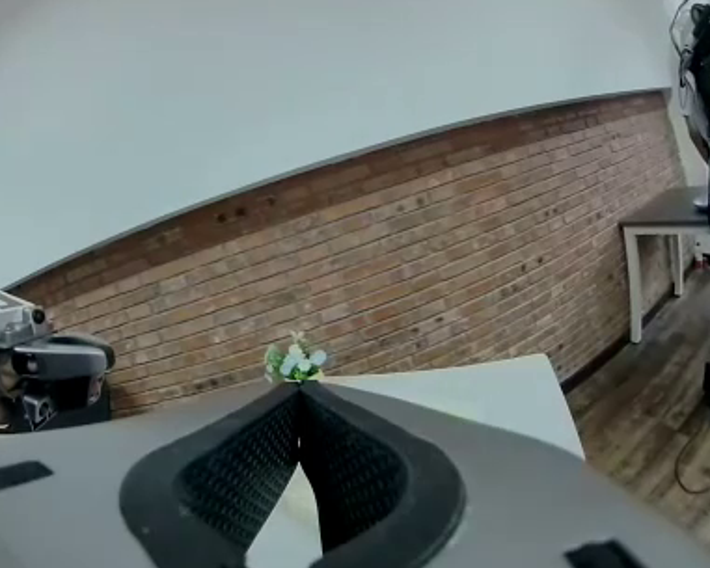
What's the camera's distance to pixel [492, 241]?
1) 82.3 centimetres
2) 58.0 centimetres
3) 40.9 centimetres
4) 116.7 centimetres
Answer: 4
distance from camera to pixel [341, 235]?
1) 63.2 centimetres
2) 103.0 centimetres
3) 167.7 centimetres
4) 38.8 centimetres
Answer: 2
Can you tell how far pixel [166, 121] is from the camera?
1) 119.1 centimetres
2) 69.3 centimetres
Answer: 2
From this vantage point, how far off is pixel [226, 43]?
1) 112.0 centimetres
2) 298.2 centimetres
3) 182.7 centimetres
4) 68.6 centimetres
Answer: 4
Quick one: depth of pixel [187, 95]?
1) 22.1 centimetres
2) 12.5 centimetres
3) 69.1 centimetres
4) 39.1 centimetres
Answer: 3
Let me know the depth of pixel [101, 172].
1) 44.0 centimetres
2) 101.5 centimetres
3) 66.9 centimetres
4) 154.1 centimetres
Answer: 3
how far away is pixel [157, 17] from the camera in this shot
1) 30.0 centimetres
2) 223.2 centimetres
3) 58.6 centimetres
4) 114.3 centimetres
Answer: 3
